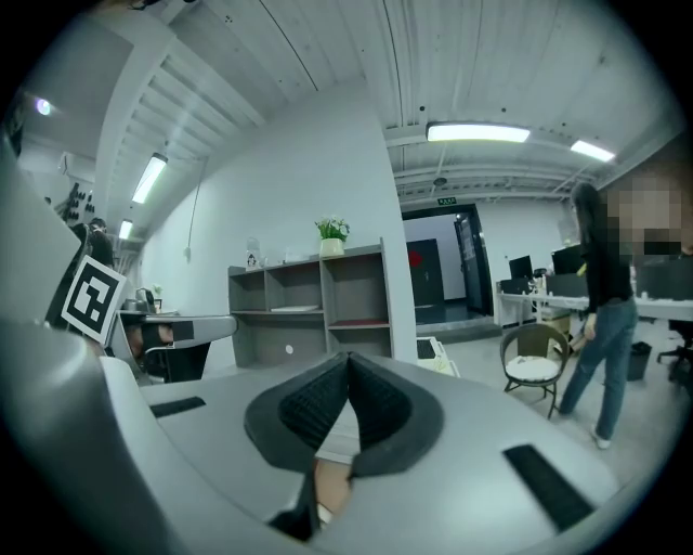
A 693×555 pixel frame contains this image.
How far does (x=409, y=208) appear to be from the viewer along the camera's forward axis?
122.02 inches

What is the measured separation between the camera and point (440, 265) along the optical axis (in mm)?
3267

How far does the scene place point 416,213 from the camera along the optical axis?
10.244ft

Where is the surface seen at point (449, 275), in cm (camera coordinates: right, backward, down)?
(213.8, -319.8, -1.3)

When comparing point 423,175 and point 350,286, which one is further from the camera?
point 423,175

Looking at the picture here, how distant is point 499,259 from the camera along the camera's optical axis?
8.131 ft

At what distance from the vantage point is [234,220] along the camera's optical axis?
97.8 cm

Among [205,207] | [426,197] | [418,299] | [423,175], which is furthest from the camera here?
[418,299]

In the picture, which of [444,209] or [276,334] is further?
[444,209]

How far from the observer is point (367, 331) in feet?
2.253

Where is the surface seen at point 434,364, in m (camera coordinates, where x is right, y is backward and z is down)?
(0.577, -0.968, 0.604)

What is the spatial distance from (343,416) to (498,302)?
11.264 feet

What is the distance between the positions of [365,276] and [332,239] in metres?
0.213

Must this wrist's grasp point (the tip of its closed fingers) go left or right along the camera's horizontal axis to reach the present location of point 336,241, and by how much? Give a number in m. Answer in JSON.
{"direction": "left", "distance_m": 0.049}

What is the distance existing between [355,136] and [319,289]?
904mm

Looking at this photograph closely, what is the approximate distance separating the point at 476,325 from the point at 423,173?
276.0 cm

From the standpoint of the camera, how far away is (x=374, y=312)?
2.244 ft

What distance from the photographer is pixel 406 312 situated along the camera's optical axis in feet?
2.148

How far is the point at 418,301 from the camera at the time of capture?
3.367 metres

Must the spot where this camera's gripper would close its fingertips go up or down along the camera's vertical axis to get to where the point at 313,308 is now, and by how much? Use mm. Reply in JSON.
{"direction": "down", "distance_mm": 87}

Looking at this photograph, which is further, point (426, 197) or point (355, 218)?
point (426, 197)

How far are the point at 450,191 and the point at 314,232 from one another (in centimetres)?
310.6

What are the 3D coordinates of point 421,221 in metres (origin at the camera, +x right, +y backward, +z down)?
(1.602, -3.397, -1.229)

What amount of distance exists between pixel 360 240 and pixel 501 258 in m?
3.343

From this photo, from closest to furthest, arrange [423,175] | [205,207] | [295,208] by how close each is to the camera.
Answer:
[295,208], [205,207], [423,175]

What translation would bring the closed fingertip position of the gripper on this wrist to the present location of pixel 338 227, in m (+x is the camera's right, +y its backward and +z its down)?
(-0.041, -0.531, -0.251)

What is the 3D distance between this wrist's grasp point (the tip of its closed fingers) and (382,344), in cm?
62.0
